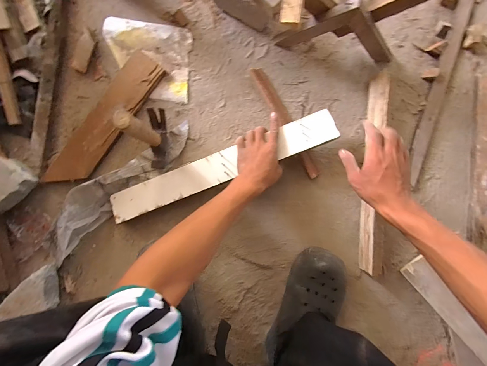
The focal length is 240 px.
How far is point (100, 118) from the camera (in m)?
0.55
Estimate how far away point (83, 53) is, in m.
0.56
